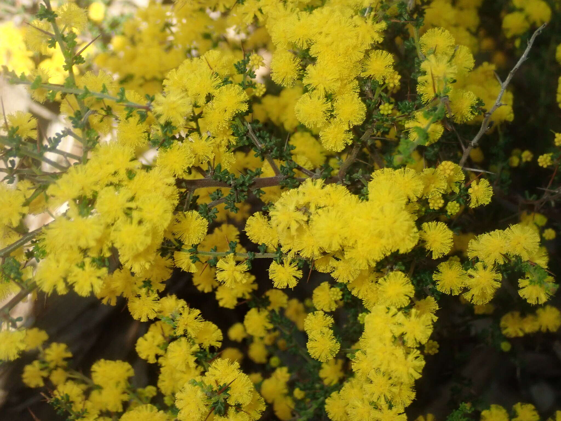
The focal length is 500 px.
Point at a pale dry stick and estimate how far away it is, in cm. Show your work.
Position in the image: (498, 97)
Edges: (460, 166), (543, 23)
Apparent size = √((543 - 460)² + (166 - 23)²) = 165 px
Physical size ≈ 5.7 cm
Distance = focal length · physical size / apparent size = 500 · 5.7 / 165 = 17.3 cm
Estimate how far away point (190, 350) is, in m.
0.201
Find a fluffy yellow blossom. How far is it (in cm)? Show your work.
Position in the image: (284, 274)
Edges: (269, 272), (300, 276)
Apparent size = √((300 - 269)² + (276 - 272)²) = 31 px
Physical size ≈ 1.2 cm
Distance = focal length · physical size / apparent size = 500 · 1.2 / 31 = 19.4 cm
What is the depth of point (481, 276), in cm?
17.5
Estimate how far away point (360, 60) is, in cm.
17.6
